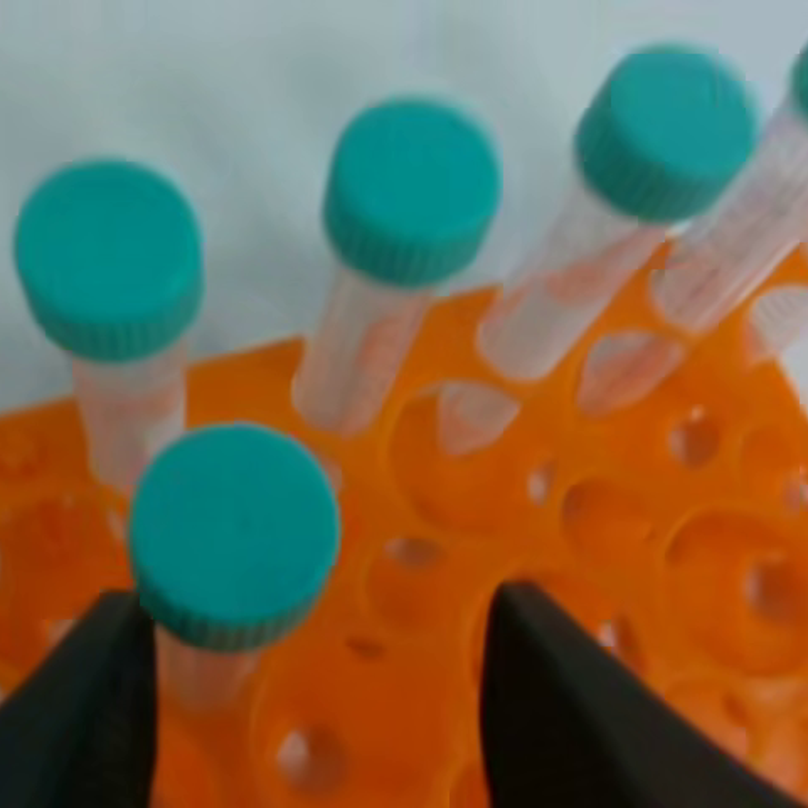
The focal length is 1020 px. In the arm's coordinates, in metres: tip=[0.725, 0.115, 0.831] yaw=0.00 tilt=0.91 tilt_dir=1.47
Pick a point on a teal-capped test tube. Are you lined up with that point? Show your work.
Teal-capped test tube: pixel (231, 529)
Where the gripper would land if it went straight down: (252, 780)
Error right in the image ~ -0.015 m
Error up in the image ~ 0.001 m
Image right, in the arm's axes = (cos(yaw), sin(yaw)) = (cos(0.00), sin(0.00)) = (1.000, 0.000)
Image up, in the arm's axes = (-sin(yaw), cos(yaw)) = (0.000, 1.000)
Move = error right * image right + error up * image up = -0.015 * (1.000, 0.000) + 0.001 * (0.000, 1.000) = (-0.015, 0.001) m
New position = tip + move = (0.725, 0.115) + (-0.015, 0.001) = (0.710, 0.116) m
Length of the move = sqrt((-0.015)**2 + 0.001**2) = 0.015 m
Lined up (within 0.02 m)? 0.015 < 0.02, so yes
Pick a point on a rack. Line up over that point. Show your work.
Rack: pixel (591, 507)
Where the gripper would land if it went straight down: (252, 780)
Error right in the image ~ 0.055 m
Error up in the image ~ 0.039 m
Image right, in the arm's axes = (cos(yaw), sin(yaw)) = (cos(0.00), sin(0.00)) = (1.000, 0.000)
Image up, in the arm's axes = (-sin(yaw), cos(yaw)) = (0.000, 1.000)
Move = error right * image right + error up * image up = 0.055 * (1.000, 0.000) + 0.039 * (0.000, 1.000) = (0.055, 0.039) m
New position = tip + move = (0.725, 0.115) + (0.055, 0.039) = (0.780, 0.154) m
Length of the move = sqrt(0.055**2 + 0.039**2) = 0.067 m
Lined up before moving (within 0.02 m)? 0.067 >= 0.02, so no
